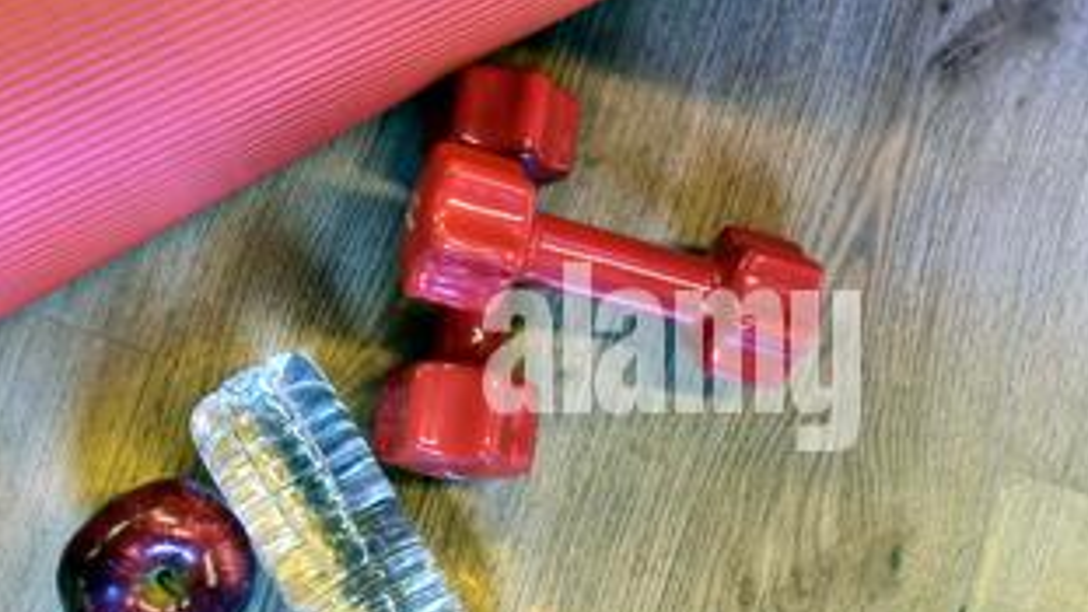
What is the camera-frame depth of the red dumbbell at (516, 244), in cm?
62.9
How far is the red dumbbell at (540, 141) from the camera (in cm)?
64.5
